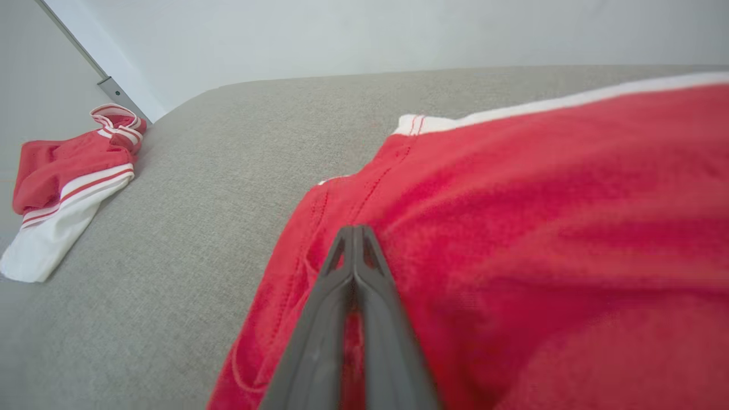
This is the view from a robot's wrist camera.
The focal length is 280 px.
depth gap the point at <208, 104> vs the point at <227, 140> (inches) = 4.2
range to the point at <236, 135> (inches) = 10.0
the point at <500, 40> camera range (inches) = 14.1
